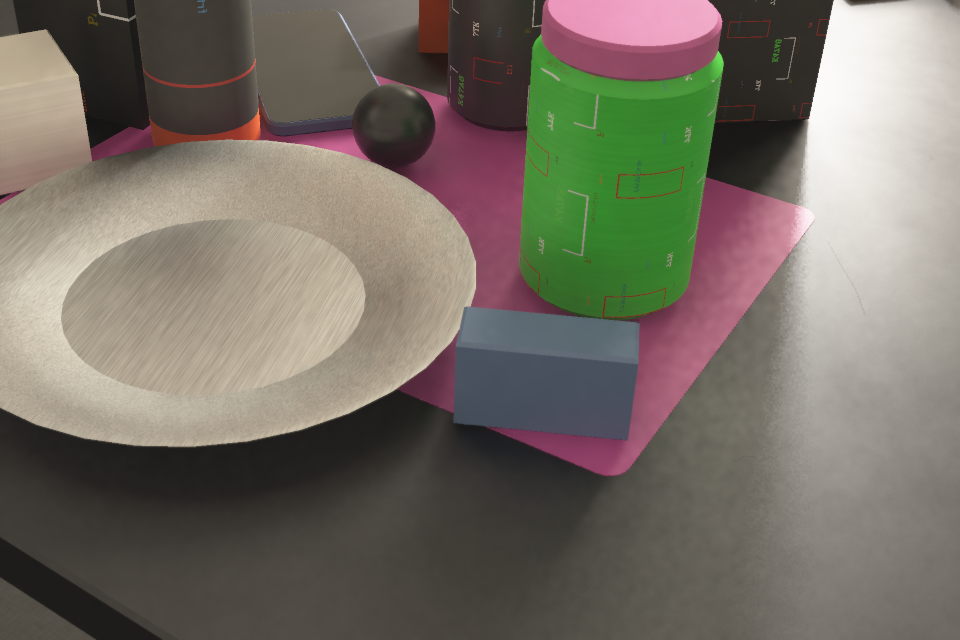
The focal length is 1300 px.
Between the jar @ column 618, row 152 and the phone @ column 308, row 72, the lens is nearest to the jar.
Relative to the camera, the ball @ column 393, row 125 sits at a depth of 64.9 cm.
The plate @ column 221, row 291 appears at a camera distance of 57.8 cm.
Checking the surface at column 77, row 332 against the surface at column 510, row 75, the farther from the camera turns out to be the surface at column 510, row 75.
The actual distance between the phone @ column 308, row 72 and the plate @ column 221, row 291 is close to 21.2 cm.
In the real scene, the jar @ column 618, row 152 and the surface at column 472, row 218 are separated by 13.6 cm, point to point.
In camera coordinates, the surface at column 349, row 339 has a depth of 55.3 cm.
The surface at column 346, row 472 has a depth from the camera of 49.4 cm.
